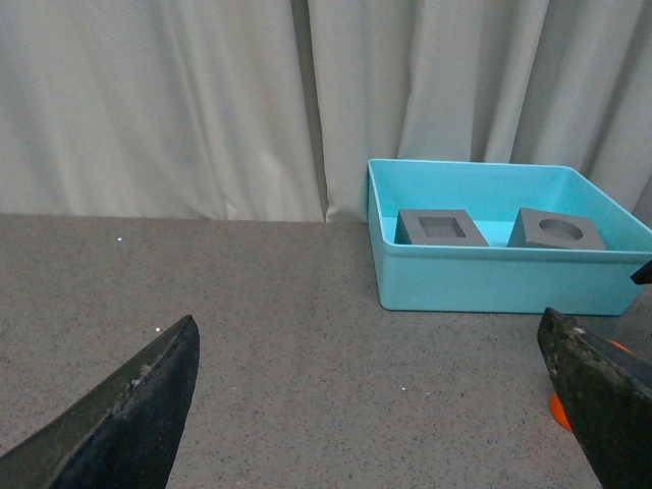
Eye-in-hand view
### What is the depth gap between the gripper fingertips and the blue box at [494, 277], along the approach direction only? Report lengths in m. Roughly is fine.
0.29m

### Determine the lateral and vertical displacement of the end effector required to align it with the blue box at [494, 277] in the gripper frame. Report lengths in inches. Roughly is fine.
right by 7in, down by 7in

